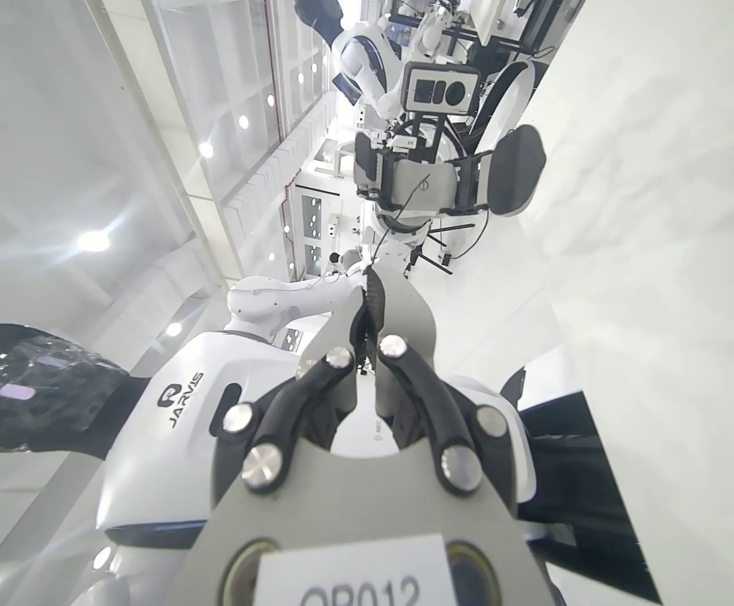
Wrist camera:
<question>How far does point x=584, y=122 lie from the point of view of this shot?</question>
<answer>29.1 cm.</answer>
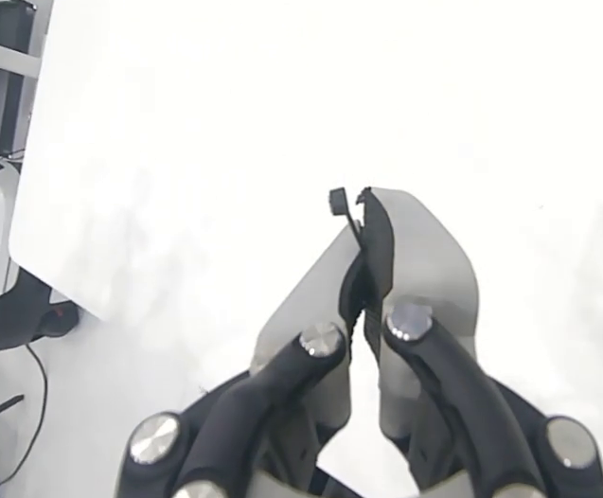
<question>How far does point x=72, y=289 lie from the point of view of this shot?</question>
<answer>54.5 cm.</answer>
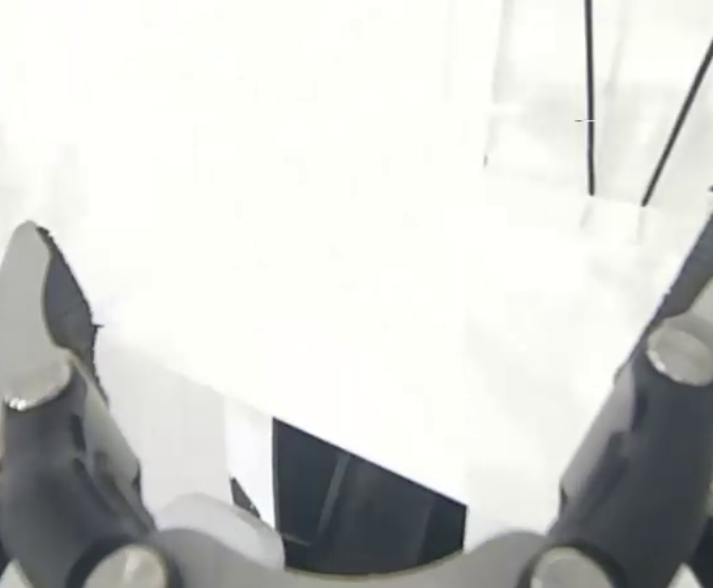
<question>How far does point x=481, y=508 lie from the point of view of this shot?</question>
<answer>31.4 cm.</answer>
